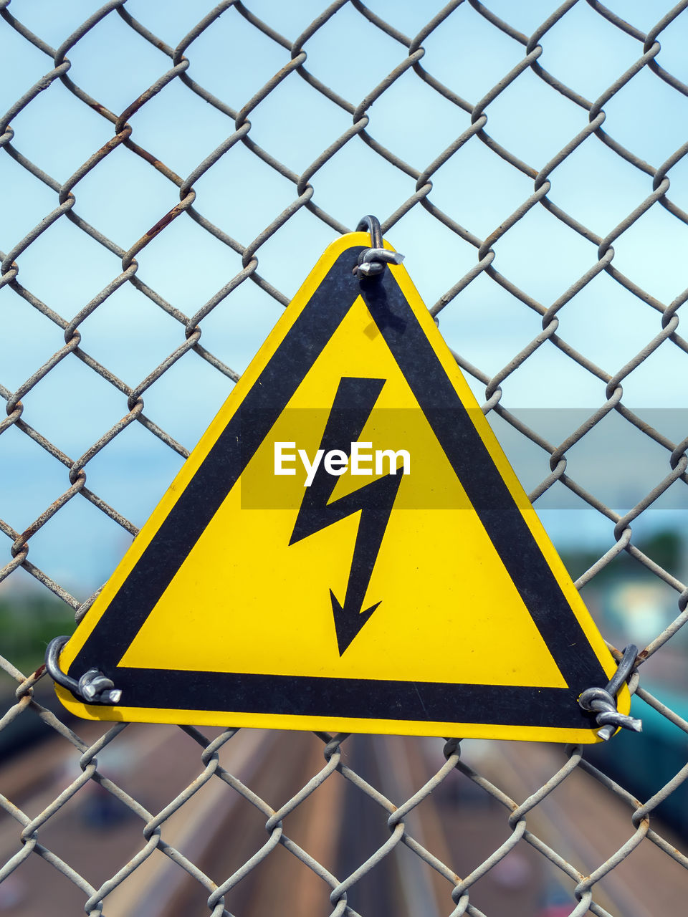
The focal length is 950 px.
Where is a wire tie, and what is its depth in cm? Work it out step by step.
Pixel: (609, 700)
Endpoints: (603, 740), (628, 644)
Size in pixels = √((628 − 603)² + (740 − 644)²) = 99 px
Actual size ≈ 3.5 cm
Depth = focal length × actual size / size in pixels = 950 × 3.5 / 99 = 33.6 cm
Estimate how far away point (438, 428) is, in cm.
33.6
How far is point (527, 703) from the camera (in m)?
0.336
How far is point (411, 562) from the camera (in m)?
0.331
